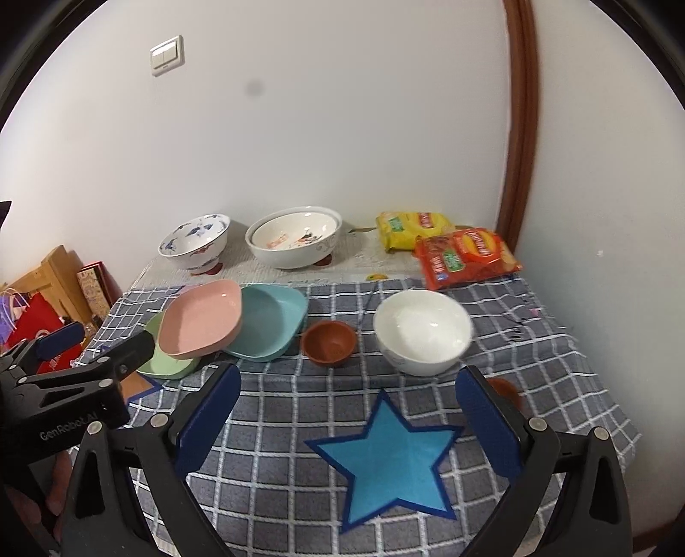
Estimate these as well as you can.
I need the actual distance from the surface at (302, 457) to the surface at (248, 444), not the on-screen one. 6.7 centimetres.
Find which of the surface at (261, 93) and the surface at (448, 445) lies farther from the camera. The surface at (261, 93).
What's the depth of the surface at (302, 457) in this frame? 24.3 centimetres.
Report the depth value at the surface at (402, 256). 52.6 centimetres.
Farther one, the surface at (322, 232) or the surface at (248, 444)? The surface at (322, 232).
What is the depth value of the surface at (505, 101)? 42.8 centimetres.
